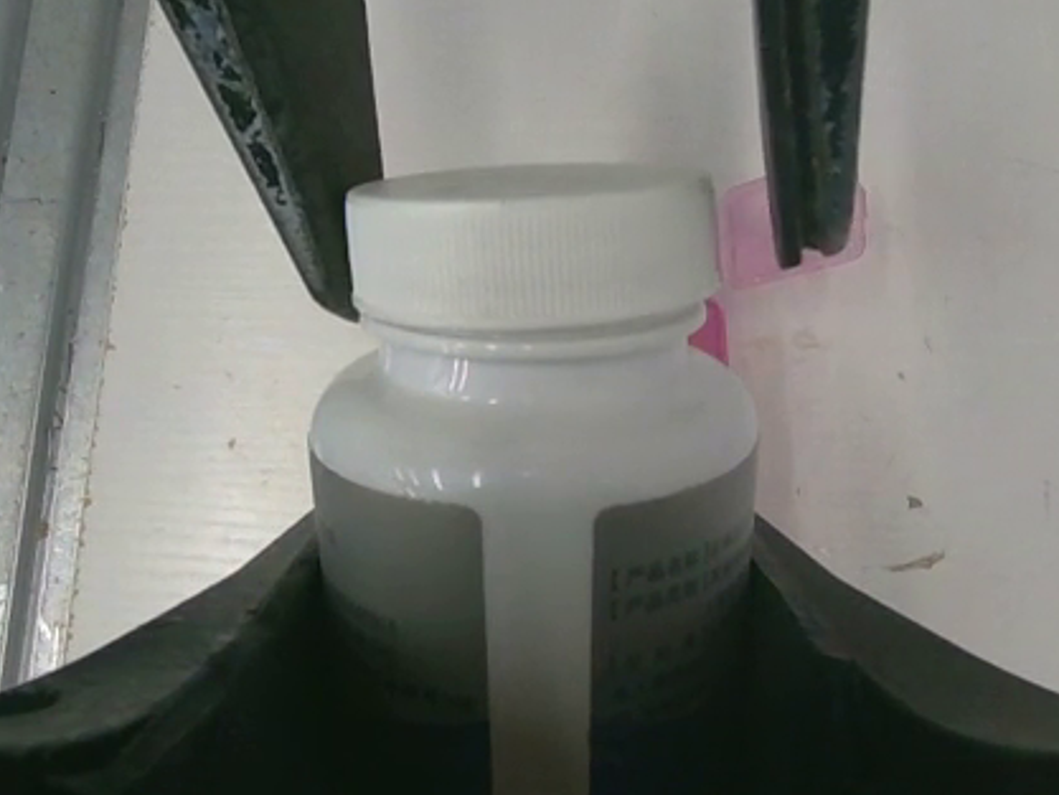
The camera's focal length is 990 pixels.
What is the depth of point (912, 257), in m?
0.281
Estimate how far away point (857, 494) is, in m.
0.270
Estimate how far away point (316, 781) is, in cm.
11.3
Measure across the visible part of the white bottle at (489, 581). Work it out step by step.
True size: about 4.5 cm
Endpoints: (328, 595), (748, 561)
Size in the image = sqrt((748 - 328)^2 + (595 - 561)^2) = 421 px
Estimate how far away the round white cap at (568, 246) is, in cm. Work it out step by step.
True size: about 3.6 cm
Endpoints: (352, 253), (715, 242)
Size in the image = sqrt((715 - 352)^2 + (253 - 242)^2) = 363 px
Depth = focal length * true size / size in the image = 990 * 3.6 / 363 = 9.8 cm
